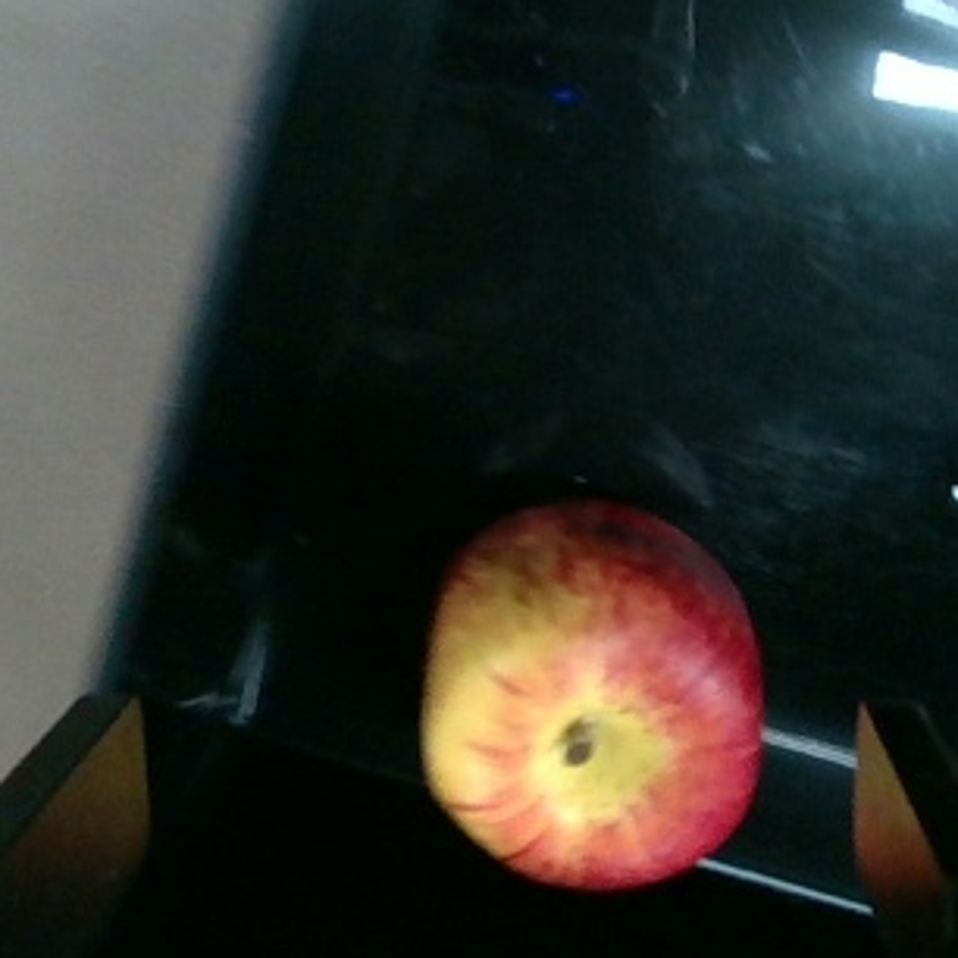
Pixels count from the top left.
Question: More than 150 mm wide: is that true of the small round red-yellow apple? Reply YES or NO.
Answer: NO

Question: How far off is the small round red-yellow apple from whoever took this picture? Reply in plain English.
Answer: The small round red-yellow apple has a depth from the camera of 223 mm.

